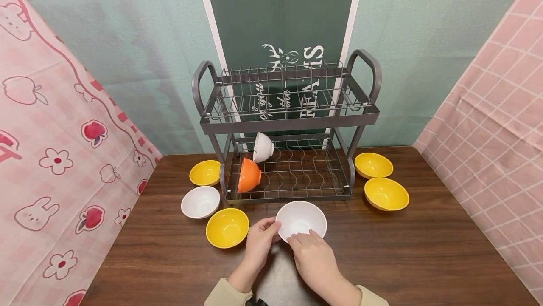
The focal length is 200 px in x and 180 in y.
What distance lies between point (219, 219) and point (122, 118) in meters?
0.461

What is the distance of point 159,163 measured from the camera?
30.37 inches

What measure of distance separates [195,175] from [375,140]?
26.13 inches

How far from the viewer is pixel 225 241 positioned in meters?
0.497

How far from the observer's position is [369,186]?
562 millimetres

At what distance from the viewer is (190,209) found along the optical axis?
0.549 metres

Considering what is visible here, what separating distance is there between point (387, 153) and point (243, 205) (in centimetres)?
57.6

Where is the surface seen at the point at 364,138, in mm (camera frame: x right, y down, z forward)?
(360, -61, 724)

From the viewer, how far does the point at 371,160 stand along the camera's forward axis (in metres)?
0.629

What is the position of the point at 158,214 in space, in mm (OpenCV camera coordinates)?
(-336, 208, 605)

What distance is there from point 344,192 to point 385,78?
1.245 feet

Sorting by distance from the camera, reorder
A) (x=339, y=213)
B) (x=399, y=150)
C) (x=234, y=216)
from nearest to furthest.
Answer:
(x=234, y=216) < (x=339, y=213) < (x=399, y=150)

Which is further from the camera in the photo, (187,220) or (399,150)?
(399,150)

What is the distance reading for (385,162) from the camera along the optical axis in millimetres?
613

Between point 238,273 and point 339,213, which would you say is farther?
point 339,213

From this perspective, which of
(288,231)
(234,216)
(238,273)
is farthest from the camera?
(234,216)

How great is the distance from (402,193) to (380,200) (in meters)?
0.060

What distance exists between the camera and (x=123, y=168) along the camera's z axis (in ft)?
1.946

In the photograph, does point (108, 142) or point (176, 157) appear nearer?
point (108, 142)

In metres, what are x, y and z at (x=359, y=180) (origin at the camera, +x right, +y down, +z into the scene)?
(0.301, 0.096, 0.637)

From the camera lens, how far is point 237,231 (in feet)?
1.663

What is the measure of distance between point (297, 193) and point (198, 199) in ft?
1.009

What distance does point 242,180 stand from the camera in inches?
20.91
